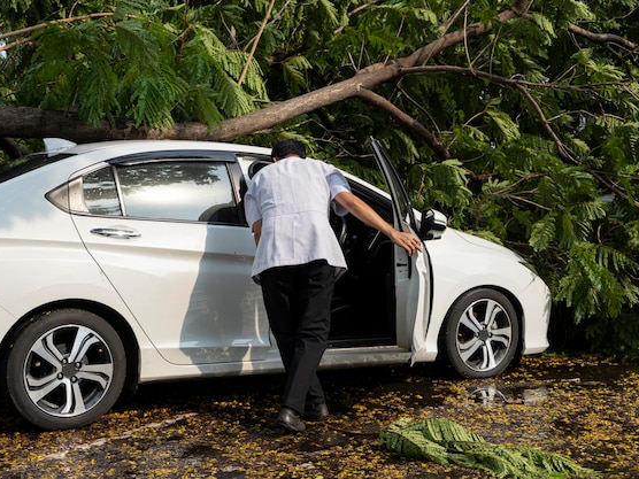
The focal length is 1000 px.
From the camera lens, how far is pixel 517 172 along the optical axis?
8.52 meters

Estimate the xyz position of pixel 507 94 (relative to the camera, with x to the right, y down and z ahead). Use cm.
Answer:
(178, -137, 953)

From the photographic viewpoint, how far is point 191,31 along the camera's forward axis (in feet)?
24.7

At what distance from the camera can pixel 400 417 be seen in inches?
243

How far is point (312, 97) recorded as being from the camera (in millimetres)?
8554

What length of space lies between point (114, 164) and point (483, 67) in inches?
184

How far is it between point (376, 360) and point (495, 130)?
11.4ft

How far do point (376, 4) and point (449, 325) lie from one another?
3756 mm

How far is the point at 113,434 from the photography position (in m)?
5.68

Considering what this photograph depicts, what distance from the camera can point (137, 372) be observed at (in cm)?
593

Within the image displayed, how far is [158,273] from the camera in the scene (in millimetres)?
5885

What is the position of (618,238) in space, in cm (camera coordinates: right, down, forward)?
(255, -1, 858)

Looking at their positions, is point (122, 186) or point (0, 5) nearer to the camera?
point (122, 186)

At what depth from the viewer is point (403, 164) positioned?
932 centimetres

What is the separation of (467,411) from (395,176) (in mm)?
1543

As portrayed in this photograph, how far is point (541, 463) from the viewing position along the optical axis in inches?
197

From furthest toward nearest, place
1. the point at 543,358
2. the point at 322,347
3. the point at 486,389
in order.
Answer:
the point at 543,358 → the point at 486,389 → the point at 322,347

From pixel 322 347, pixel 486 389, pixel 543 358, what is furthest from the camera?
pixel 543 358

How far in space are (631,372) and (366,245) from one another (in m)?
2.39

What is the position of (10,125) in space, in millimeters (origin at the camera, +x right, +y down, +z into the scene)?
(-2239, -826, 7266)

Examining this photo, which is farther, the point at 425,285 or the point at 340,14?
the point at 340,14

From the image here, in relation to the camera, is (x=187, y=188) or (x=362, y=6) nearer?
(x=187, y=188)

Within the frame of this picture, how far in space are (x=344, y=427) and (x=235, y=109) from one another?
2861 mm
